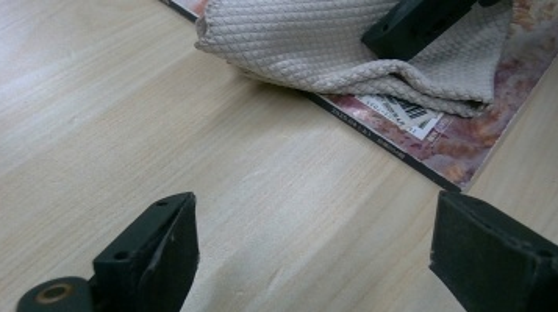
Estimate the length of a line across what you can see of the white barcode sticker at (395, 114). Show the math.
Real size ~ 3.1 cm
Edge pixels: (364, 104), (432, 127)
Size in the image = sqrt((432 - 364)**2 + (127 - 104)**2) = 72 px
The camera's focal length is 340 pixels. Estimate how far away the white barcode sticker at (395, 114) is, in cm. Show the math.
Distance from the camera = focal length * real size / size in the image = 340 * 3.1 / 72 = 14.6 cm
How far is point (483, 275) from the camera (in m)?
0.075
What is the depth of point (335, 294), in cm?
12.1
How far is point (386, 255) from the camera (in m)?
0.128
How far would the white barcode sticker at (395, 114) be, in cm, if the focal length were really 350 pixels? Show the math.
Distance from the camera = focal length * real size / size in the image = 350 * 3.1 / 72 = 15.1 cm
